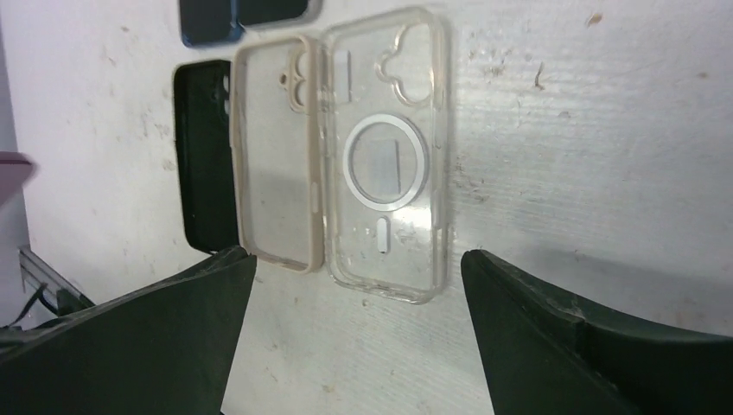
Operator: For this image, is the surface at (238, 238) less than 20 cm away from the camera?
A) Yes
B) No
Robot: B
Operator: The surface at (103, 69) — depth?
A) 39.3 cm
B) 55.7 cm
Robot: A
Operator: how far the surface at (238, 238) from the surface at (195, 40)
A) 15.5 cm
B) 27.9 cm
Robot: A
